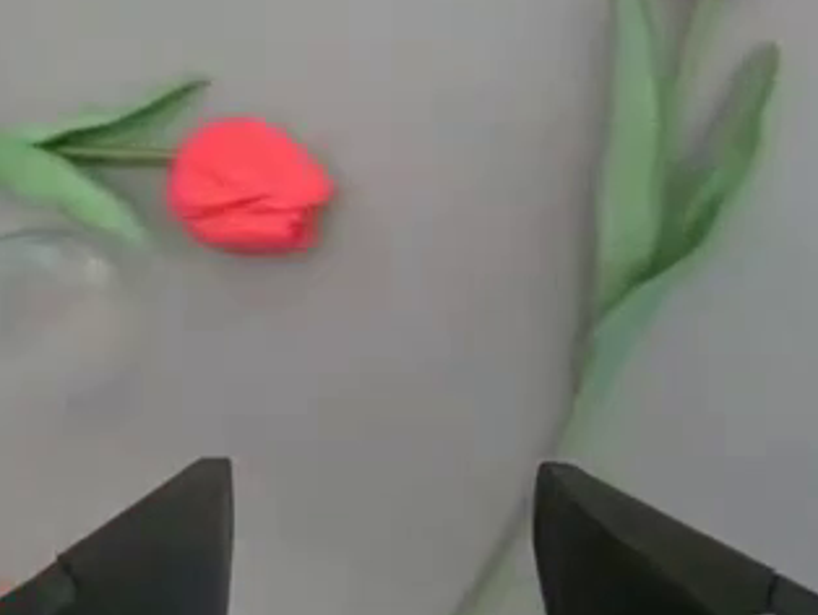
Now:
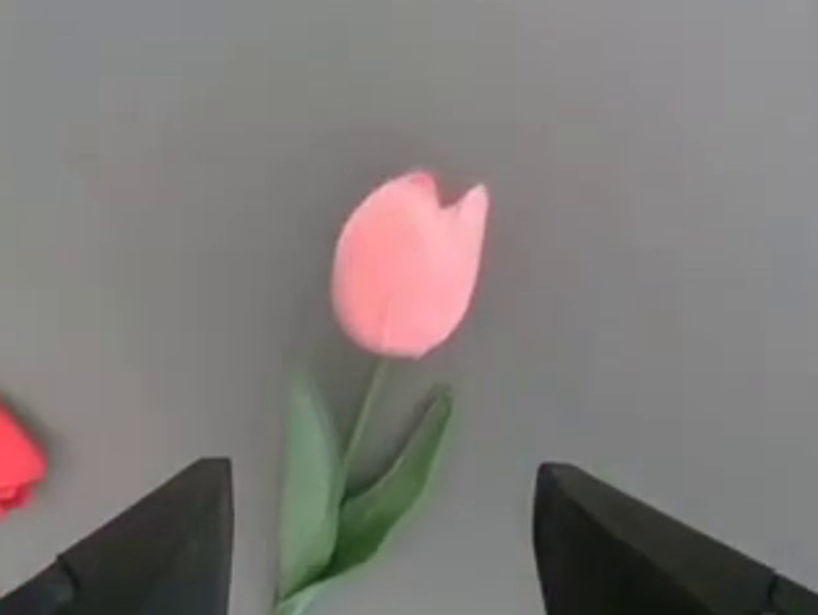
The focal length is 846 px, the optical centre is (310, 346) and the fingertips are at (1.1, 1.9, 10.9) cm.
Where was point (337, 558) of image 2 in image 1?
[660, 258]
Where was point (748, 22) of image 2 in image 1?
out of view
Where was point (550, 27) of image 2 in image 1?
out of view
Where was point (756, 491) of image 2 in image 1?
out of view
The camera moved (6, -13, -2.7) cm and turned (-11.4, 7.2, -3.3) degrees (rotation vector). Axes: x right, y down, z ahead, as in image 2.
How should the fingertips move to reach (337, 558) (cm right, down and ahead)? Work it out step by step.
Same point in image 1: (660, 258)
Lens distortion: small
Without the rotation = (660, 258) rotated by (11.4, -7.2, 3.3) degrees = (561, 107)
Disparity in y = 107 - 558 = -451 px
Pixels from centre = 107 - 346 = -239 px
Depth = (focal length * move down - pixels from centre * move ahead) / disparity = (846 * (-13) - (-239) * (-2.7)) / (-451) = (-10998 - 645.3) / (-451) = -11643.3 / (-451) = 25.8 cm
Right of the camera = (x - centre x) * depth / focal length = (337 - 310) * 25.8 / 846 = 0.8 cm
Down from the camera = (y - centre y) * depth / focal length = (558 - 346) * 25.8 / 846 = 6.5 cm
From the fingertips = (right, down, depth) - fingertips = (0.8, 6.5, 25.8) - (1.1, 1.9, 10.9) = (-0.3, 4.6, 14.9) cm
Between the fingers? no
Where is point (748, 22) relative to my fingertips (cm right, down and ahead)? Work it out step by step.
Same point in image 1: out of view, so can't triangulate
Estimated depth: about 19.3 cm
Right of the camera: about 10.1 cm
Down from the camera: about -7.5 cm
From the fingertips = (right, down, depth) - fingertips = (10.1, -7.5, 19.3) - (1.1, 1.9, 10.9) = (9.0, -9.4, 8.4) cm
Between the fingers? no
